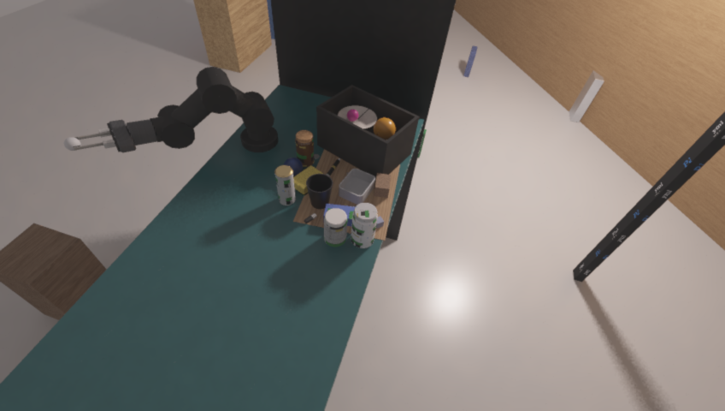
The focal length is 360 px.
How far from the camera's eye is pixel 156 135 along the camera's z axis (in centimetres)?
118.0

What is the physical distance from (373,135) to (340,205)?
25.2 cm

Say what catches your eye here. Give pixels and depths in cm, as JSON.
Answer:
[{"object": "box", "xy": [382, 185], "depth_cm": 120.2}, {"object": "plate", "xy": [363, 119], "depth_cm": 132.7}, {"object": "tray", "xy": [356, 186], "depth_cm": 124.7}, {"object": "jar", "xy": [335, 227], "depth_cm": 100.4}]

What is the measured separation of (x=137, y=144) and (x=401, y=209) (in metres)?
1.30

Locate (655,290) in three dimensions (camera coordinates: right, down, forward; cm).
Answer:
(173.7, 50.5, 214.2)

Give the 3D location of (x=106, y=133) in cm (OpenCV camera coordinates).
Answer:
(-80.8, -22.8, 114.0)

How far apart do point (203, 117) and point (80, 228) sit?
1.54 meters

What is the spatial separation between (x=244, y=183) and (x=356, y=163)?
0.39 metres

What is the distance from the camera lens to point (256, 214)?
1.14 m

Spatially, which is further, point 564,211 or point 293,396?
point 564,211

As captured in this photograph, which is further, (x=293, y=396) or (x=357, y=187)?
(x=357, y=187)

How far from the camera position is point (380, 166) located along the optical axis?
1230 millimetres

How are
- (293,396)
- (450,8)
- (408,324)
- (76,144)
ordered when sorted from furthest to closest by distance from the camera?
(408,324) > (450,8) > (76,144) > (293,396)

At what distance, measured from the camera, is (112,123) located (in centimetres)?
116.0

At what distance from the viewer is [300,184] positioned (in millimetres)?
1187

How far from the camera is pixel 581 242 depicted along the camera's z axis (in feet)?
7.69

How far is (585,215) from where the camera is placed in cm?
251.1

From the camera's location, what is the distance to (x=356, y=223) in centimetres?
99.8
